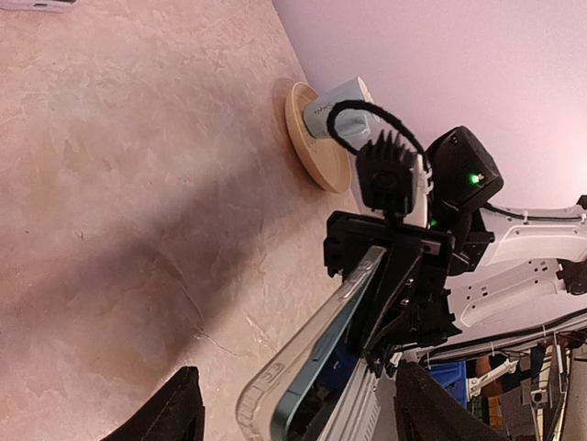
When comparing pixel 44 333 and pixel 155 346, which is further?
pixel 155 346

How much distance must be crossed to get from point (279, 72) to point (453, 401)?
1.770 ft

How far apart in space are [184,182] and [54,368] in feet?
0.583

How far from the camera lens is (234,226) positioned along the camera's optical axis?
0.302 m

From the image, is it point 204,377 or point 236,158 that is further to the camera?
point 236,158

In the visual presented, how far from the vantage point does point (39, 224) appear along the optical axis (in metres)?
0.145

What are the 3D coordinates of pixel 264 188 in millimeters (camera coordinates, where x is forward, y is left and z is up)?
(368, 34, 37)

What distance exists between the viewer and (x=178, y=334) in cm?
21.1

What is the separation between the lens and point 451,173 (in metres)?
0.261

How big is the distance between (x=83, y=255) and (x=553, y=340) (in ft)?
2.998

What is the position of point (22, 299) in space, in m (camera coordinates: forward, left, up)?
(0.125, 0.143, -0.041)

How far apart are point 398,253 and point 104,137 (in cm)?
22.1

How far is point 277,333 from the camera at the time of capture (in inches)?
12.25

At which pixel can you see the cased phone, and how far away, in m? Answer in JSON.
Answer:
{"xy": [342, 308], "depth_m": 0.158}

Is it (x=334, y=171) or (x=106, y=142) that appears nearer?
(x=106, y=142)

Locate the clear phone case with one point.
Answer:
[275,390]

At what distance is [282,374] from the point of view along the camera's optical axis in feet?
0.398

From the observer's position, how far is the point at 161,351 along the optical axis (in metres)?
0.194

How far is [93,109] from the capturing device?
0.193 metres
